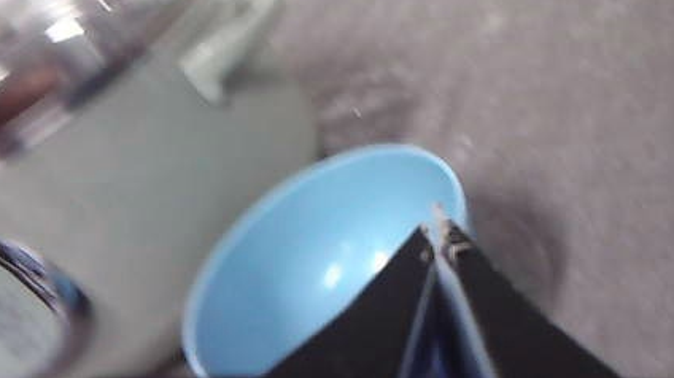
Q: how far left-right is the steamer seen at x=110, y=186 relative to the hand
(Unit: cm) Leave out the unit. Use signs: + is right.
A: -13.5
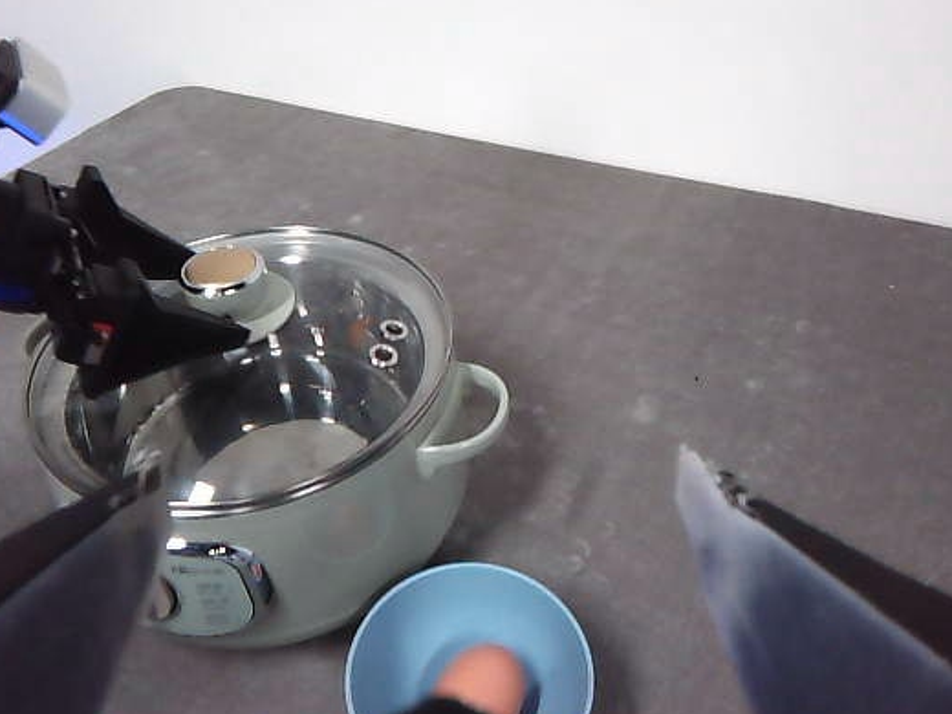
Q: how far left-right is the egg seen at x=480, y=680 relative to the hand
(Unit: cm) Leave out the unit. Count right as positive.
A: 2.5
